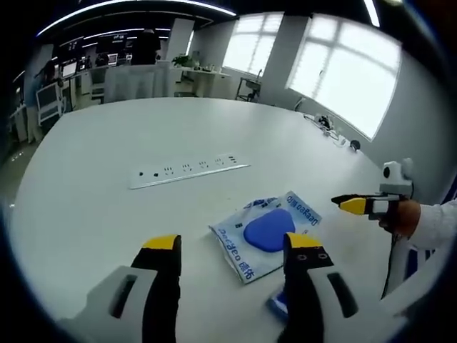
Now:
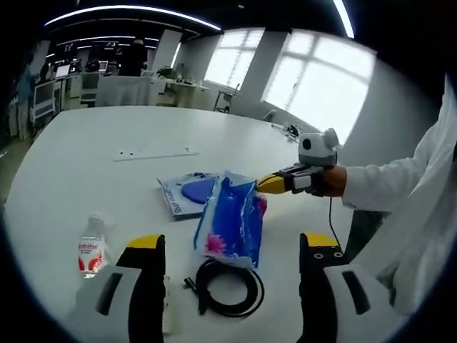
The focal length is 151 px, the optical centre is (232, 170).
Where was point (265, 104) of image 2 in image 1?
[290, 91]
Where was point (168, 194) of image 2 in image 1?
[231, 251]
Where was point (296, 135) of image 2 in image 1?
[329, 128]
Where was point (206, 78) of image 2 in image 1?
[224, 65]
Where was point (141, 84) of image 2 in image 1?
[156, 74]
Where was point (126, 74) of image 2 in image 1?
[138, 63]
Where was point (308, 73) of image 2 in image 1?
[334, 60]
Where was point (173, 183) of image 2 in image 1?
[231, 225]
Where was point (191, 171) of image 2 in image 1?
[248, 198]
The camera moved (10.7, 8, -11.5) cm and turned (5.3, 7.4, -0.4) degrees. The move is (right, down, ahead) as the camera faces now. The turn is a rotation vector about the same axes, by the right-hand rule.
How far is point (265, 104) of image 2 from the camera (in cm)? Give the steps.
Match in image 1: (290, 91)
Lens distortion: too large to triangulate
Estimated depth ≈ 260.4 cm
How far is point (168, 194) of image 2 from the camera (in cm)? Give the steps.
Match in image 1: (231, 251)
Lens distortion: too large to triangulate
Estimated depth ≈ 29.1 cm
